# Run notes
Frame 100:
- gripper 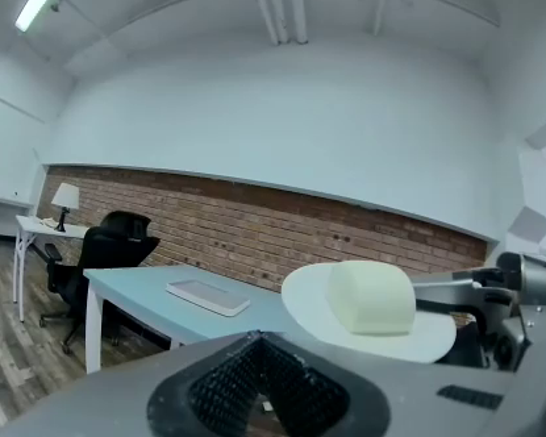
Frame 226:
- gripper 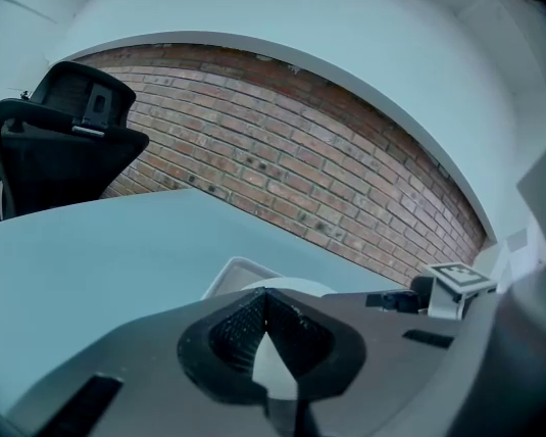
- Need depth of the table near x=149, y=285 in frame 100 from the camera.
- The table near x=149, y=285 in frame 100 has a depth from the camera of 2.5 ft.
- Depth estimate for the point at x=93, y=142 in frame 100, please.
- Measured from the camera, the point at x=93, y=142 in frame 100 is 5.9 ft away.
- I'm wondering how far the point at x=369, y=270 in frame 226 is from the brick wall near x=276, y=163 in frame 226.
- The distance of the brick wall near x=276, y=163 in frame 226 from the point at x=369, y=270 in frame 226 is about 2.4 ft.
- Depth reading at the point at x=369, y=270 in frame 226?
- The picture puts the point at x=369, y=270 in frame 226 at a depth of 2.4 ft.
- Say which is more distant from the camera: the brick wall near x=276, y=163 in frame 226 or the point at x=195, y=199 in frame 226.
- Between the brick wall near x=276, y=163 in frame 226 and the point at x=195, y=199 in frame 226, the one lying at greater depth is the brick wall near x=276, y=163 in frame 226.
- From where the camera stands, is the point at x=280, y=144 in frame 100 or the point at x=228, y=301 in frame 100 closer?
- Between the point at x=280, y=144 in frame 100 and the point at x=228, y=301 in frame 100, the one more in the foreground is the point at x=228, y=301 in frame 100.
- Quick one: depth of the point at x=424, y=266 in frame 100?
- The distance between the lens and the point at x=424, y=266 in frame 100 is 3.7 ft.
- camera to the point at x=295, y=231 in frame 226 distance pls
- Judging by eye, the point at x=295, y=231 in frame 226 is 2.3 ft from the camera.
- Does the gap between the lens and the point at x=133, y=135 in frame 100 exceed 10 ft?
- no
